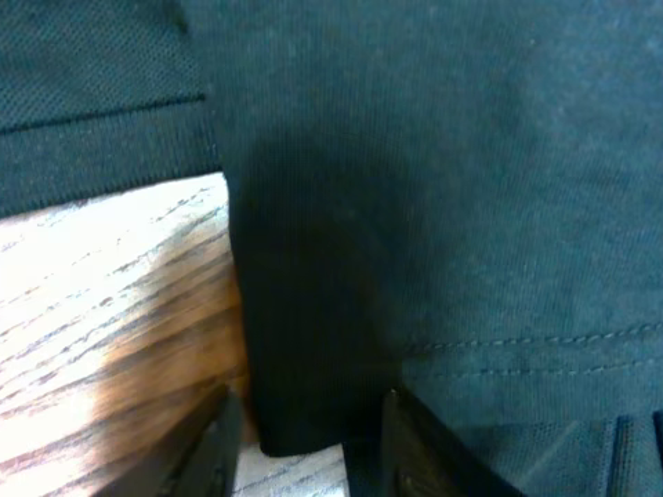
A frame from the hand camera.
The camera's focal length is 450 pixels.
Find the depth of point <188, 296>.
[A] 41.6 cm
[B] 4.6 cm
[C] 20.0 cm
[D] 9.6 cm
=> D
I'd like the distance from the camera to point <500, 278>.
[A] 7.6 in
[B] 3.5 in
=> B
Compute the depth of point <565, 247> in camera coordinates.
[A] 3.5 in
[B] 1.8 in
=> A
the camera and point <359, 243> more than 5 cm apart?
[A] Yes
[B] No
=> A
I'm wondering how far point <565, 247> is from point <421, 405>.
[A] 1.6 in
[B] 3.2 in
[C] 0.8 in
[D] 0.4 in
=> A
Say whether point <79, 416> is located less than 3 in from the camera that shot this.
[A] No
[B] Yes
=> A
